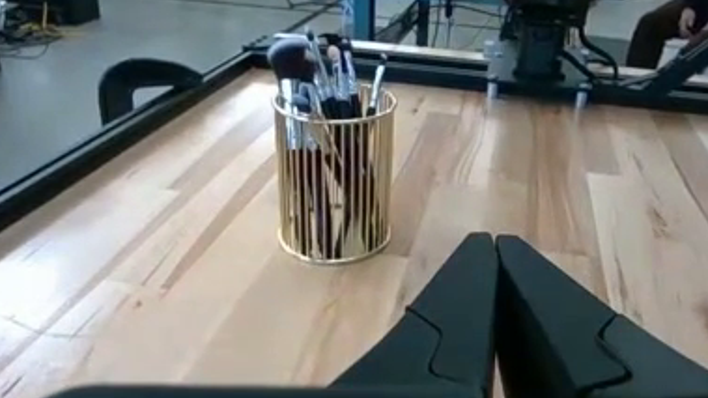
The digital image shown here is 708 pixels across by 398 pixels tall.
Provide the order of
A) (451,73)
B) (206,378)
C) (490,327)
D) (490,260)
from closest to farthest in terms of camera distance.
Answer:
(490,327) → (490,260) → (206,378) → (451,73)

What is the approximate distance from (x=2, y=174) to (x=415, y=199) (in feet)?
7.356

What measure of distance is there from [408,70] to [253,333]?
47.3 centimetres

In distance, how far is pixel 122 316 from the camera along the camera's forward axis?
14.43 inches

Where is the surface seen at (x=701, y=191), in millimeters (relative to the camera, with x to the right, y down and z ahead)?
(296, -5, 479)

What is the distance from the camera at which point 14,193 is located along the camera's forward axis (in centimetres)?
46.4

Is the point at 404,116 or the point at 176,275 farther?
the point at 404,116

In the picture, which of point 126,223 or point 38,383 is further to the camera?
point 126,223

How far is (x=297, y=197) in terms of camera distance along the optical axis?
0.401 metres

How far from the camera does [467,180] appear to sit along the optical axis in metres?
0.510

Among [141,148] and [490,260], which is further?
[141,148]

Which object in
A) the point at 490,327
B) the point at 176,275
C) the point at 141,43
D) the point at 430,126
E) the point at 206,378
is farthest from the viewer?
the point at 141,43

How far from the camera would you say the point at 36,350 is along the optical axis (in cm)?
34.5

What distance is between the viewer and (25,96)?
304.1 cm

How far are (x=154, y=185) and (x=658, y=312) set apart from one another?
0.385 meters

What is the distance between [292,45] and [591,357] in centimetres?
36.4

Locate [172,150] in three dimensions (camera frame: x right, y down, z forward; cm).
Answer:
(-15.8, -4.4, 56.7)

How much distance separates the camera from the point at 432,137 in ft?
1.939

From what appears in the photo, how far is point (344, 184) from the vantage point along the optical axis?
39.3 cm

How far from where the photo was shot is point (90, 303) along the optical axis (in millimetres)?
378

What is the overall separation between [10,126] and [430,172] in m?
2.667

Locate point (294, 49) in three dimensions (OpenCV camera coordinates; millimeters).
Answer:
(-38, -98, 400)

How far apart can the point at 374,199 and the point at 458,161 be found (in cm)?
16.3
